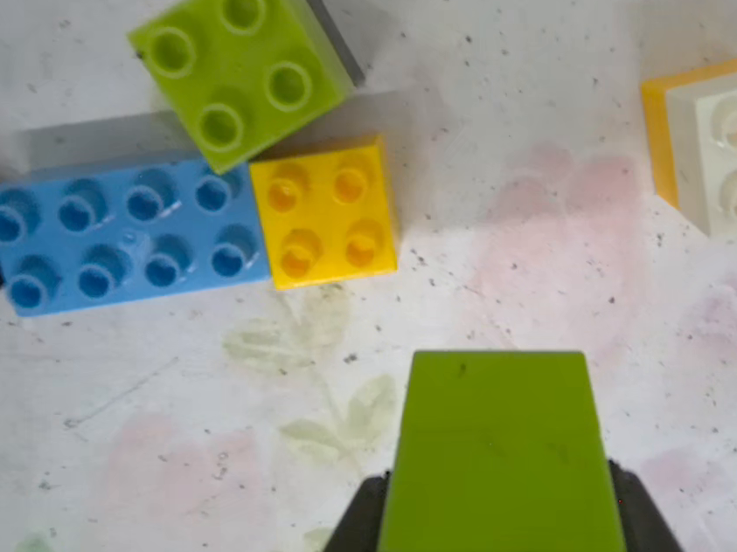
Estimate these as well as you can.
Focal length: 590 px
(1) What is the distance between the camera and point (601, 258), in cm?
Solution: Its depth is about 17.0 centimeters.
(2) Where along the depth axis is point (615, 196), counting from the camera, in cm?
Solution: Approximately 16.2 centimeters.
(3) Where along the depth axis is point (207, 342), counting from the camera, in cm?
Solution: It's 19.3 centimeters away.
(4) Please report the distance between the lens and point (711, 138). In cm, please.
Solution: It's about 11.7 centimeters away.
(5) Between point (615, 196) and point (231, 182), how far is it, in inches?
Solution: I'd say 4.1 inches.
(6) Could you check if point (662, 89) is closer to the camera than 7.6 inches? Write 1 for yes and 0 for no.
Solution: 1
